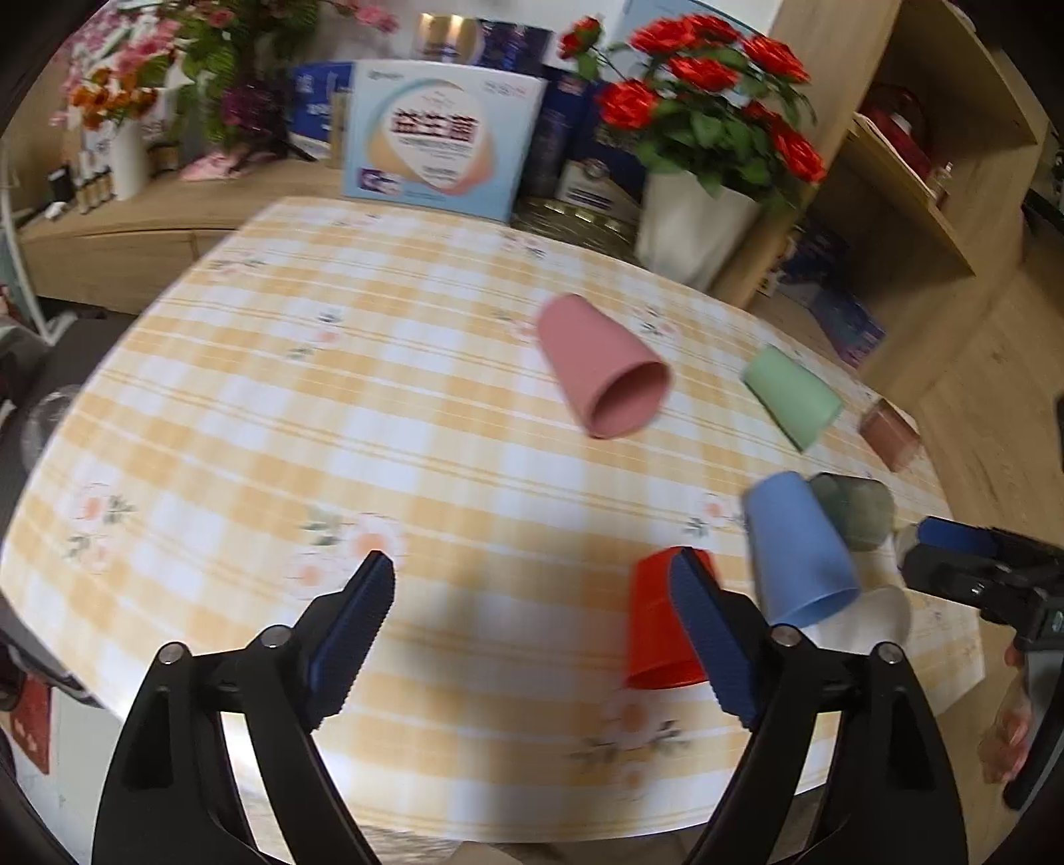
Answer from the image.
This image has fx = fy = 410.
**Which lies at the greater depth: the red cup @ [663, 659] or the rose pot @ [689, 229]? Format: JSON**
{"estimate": "rose pot"}

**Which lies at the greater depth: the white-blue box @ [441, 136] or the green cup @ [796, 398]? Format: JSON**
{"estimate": "white-blue box"}

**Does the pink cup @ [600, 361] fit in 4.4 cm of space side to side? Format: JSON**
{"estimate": false}

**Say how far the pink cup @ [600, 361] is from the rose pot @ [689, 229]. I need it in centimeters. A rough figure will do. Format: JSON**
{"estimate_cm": 35}

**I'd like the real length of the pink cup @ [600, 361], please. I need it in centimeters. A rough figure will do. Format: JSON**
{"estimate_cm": 12}

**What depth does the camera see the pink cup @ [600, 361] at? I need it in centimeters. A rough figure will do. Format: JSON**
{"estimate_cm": 26}

